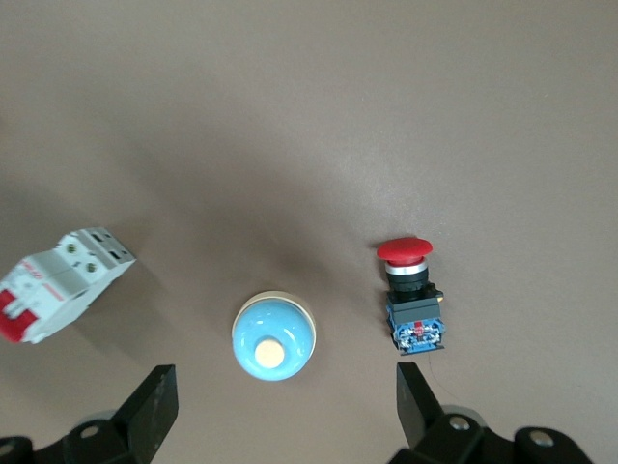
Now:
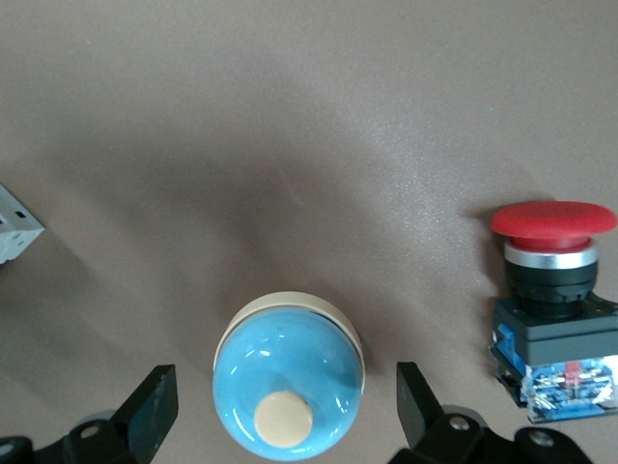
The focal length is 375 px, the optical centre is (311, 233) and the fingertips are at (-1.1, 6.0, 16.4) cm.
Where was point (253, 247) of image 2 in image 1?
[252, 266]
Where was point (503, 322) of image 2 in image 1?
[387, 304]
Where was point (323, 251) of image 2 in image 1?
[291, 268]
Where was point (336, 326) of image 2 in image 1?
[299, 308]
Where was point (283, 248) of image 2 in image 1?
[269, 267]
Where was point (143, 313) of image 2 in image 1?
[191, 306]
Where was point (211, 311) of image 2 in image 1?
[230, 303]
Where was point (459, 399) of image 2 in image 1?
[370, 349]
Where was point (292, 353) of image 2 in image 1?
[274, 322]
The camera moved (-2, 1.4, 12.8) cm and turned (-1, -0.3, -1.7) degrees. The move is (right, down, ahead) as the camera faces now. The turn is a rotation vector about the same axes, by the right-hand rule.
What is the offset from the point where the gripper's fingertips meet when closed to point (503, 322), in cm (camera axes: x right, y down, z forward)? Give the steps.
In image 1: (387, 304)
Lens distortion: small
With the camera's turn undone = (387, 304) rotated by (1, 0.3, 1.7) degrees = (387, 300)
Shift in x = 387 - 503 = -116 px
Pixels from centre = 387 - 311 = 76 px
Depth = (focal length * move right - pixels from centre * move ahead) / shift = (375 * (-2) - 76 * 12.8) / (-116) = (-750 - 972.8) / (-116) = -1722.8 / (-116) = 14.9 cm
Right of the camera = (x - centre x) * depth / focal length = (503 - 311) * 14.9 / 375 = 7.6 cm
Down from the camera = (y - centre y) * depth / focal length = (322 - 233) * 14.9 / 375 = 3.5 cm
From the fingertips = (right, down, depth) - fingertips = (7.6, 3.5, 14.9) - (-1.1, 6.0, 16.4) = (8.7, -2.5, -1.5) cm
If I closed now, would that point be between the fingertips? no
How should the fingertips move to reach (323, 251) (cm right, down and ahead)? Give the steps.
In image 1: (291, 268)
Lens distortion: small
With the camera's turn undone = (291, 268) rotated by (1, 0.3, 1.7) degrees = (292, 261)
Shift in x = 292 - 323 = -31 px
Pixels from centre = 292 - 311 = -19 px
Depth = (focal length * move right - pixels from centre * move ahead) / shift = (375 * (-2) - (-19) * 12.8) / (-31) = (-750 - (-243.2)) / (-31) = -506.8 / (-31) = 16.3 cm
Right of the camera = (x - centre x) * depth / focal length = (323 - 311) * 16.3 / 375 = 0.5 cm
Down from the camera = (y - centre y) * depth / focal length = (251 - 233) * 16.3 / 375 = 0.8 cm
From the fingertips = (right, down, depth) - fingertips = (0.5, 0.8, 16.3) - (-1.1, 6.0, 16.4) = (1.6, -5.2, -0.1) cm
If I closed now, would that point be between the fingertips? no
